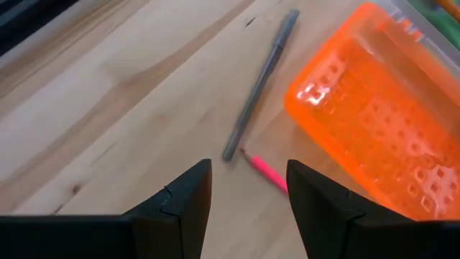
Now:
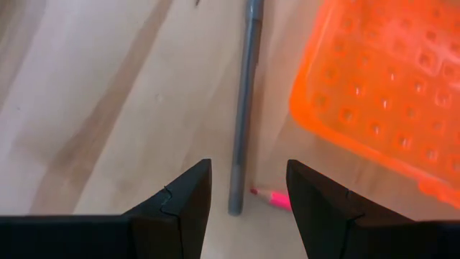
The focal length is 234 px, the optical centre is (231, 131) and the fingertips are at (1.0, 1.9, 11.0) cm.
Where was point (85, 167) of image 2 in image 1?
[139, 94]
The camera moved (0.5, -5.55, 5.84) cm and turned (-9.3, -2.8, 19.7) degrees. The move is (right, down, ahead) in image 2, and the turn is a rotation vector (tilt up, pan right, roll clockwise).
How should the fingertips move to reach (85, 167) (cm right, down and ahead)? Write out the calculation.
In image 1: (139, 94)
Lens distortion: small
With the camera's turn undone = (139, 94) rotated by (9.3, 2.8, -19.7) degrees = (136, 88)
Disparity in y = 88 - 167 = -79 px
Pixels from centre = 88 - 131 = -43 px
Depth = (focal length * move down - pixels from centre * move ahead) / disparity = (234 * (-5.55) - (-43) * 5.84) / (-79) = (-1298.7 - (-251.12)) / (-79) = -1047.58 / (-79) = 13.3 cm
Right of the camera = (x - centre x) * depth / focal length = (85 - 231) * 13.3 / 234 = -8.3 cm
Down from the camera = (y - centre y) * depth / focal length = (167 - 131) * 13.3 / 234 = 2.0 cm
Offset = (right, down, depth) - fingertips = (-8.3, 2.0, 13.3) - (1.0, 1.9, 11.0) = (-9.3, 0.1, 2.3) cm
Between the fingers? no
